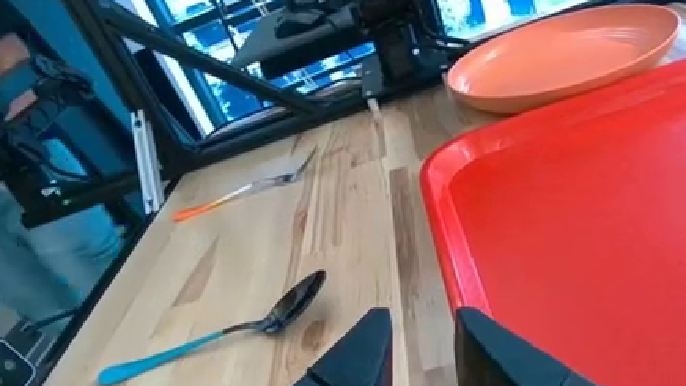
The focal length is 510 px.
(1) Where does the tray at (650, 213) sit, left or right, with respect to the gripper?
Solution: Right
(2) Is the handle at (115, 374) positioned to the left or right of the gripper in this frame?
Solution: Left
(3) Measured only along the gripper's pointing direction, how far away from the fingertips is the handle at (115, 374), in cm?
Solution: 24.4 cm
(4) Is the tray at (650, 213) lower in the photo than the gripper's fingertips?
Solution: No
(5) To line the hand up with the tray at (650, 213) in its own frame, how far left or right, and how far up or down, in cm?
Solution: 17.2 cm right, 4.8 cm down
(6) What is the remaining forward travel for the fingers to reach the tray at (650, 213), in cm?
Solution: 23.3 cm
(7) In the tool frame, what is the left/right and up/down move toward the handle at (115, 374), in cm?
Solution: 22.0 cm left, 18.5 cm down
